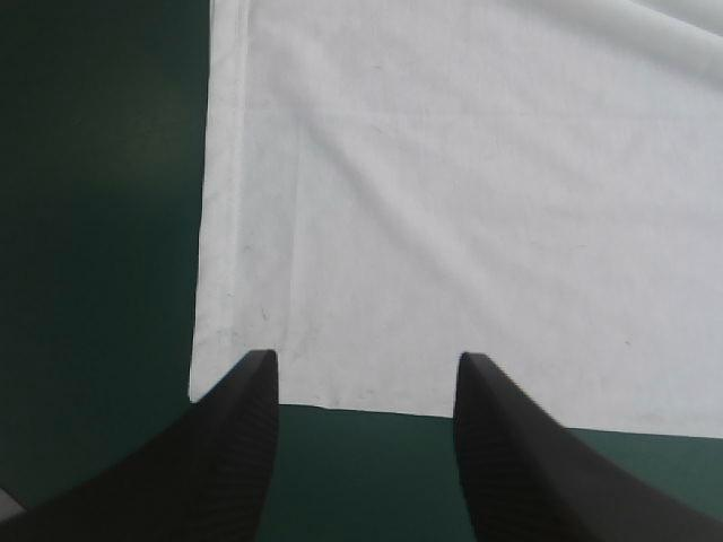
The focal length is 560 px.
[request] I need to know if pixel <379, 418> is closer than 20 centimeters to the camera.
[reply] No.
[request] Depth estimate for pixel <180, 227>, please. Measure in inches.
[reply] Approximately 12.5 inches.
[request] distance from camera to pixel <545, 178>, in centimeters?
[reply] Approximately 28.5 centimeters.
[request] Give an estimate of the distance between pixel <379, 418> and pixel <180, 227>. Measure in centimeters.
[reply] Approximately 15.3 centimeters.
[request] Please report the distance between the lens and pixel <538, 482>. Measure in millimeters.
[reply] Approximately 73 millimeters.
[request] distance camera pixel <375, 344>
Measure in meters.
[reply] Approximately 0.302 meters.
